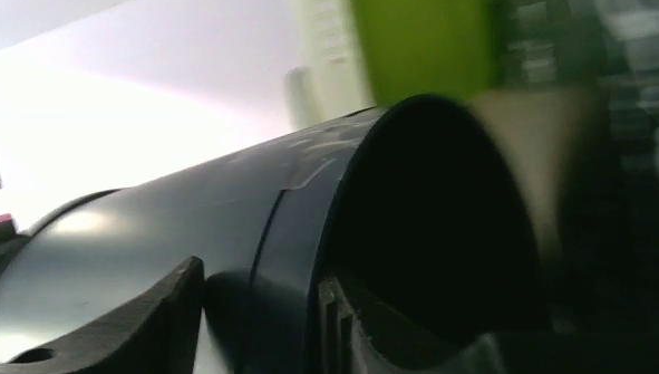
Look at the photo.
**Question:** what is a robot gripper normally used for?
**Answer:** grabbing and holding things

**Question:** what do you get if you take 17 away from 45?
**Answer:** 45 minus 17 is 28.

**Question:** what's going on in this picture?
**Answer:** a dark, shiny, hollow cylinder-shaped object is seen close up at the gripper's fingers, with a blurry background of white, green and dark areas.

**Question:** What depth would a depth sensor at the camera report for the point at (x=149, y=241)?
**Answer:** 15.5cm.

